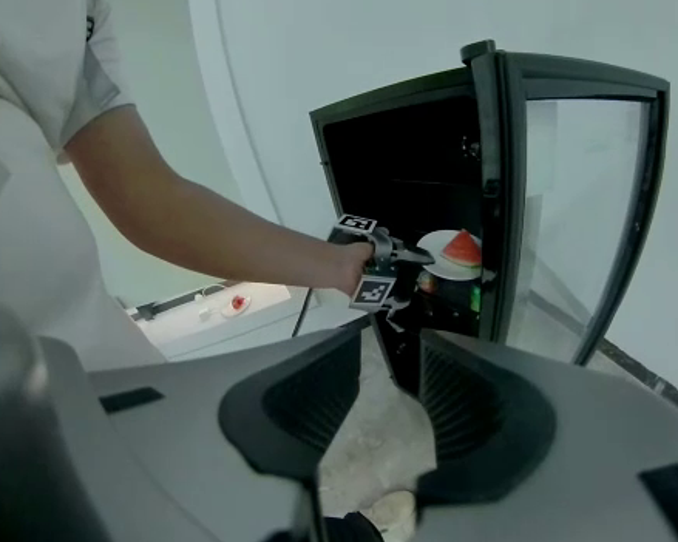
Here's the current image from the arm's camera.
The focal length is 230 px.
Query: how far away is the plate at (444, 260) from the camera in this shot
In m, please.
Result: 0.42 m
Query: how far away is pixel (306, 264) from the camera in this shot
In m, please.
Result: 0.31 m
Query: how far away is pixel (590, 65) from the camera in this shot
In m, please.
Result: 0.08 m
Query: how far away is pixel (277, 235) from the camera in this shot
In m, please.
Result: 0.30 m
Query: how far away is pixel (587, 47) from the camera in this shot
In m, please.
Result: 0.19 m
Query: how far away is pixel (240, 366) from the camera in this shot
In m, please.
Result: 0.08 m
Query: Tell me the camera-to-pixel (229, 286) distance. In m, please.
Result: 1.30 m
